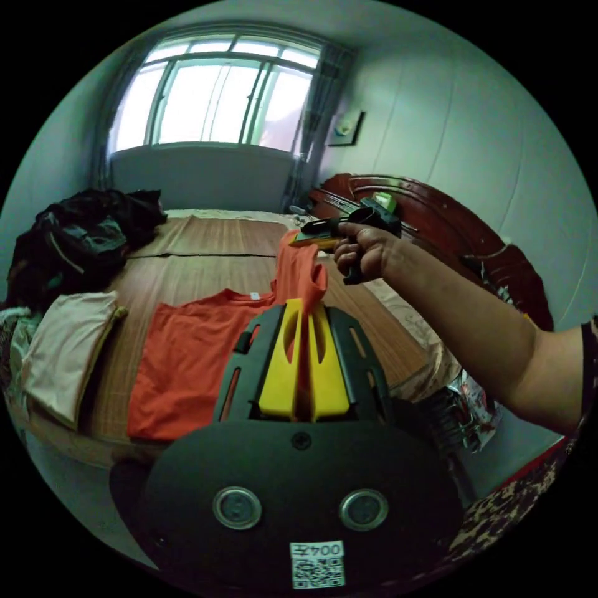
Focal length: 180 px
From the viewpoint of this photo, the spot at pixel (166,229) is 106.8 centimetres away.
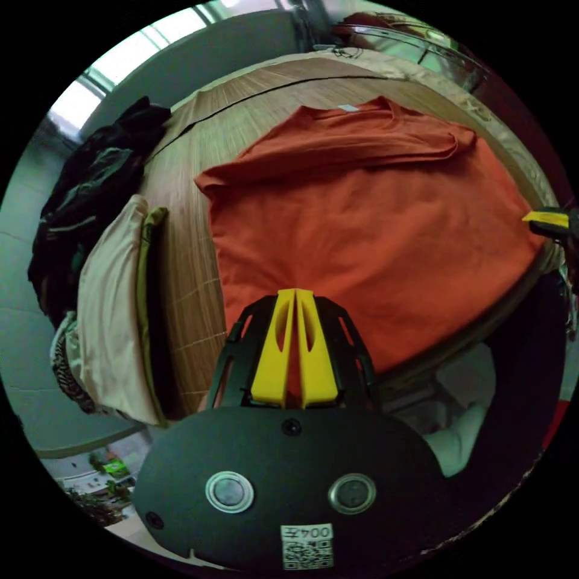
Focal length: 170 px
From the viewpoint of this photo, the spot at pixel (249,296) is 22.6 centimetres away.
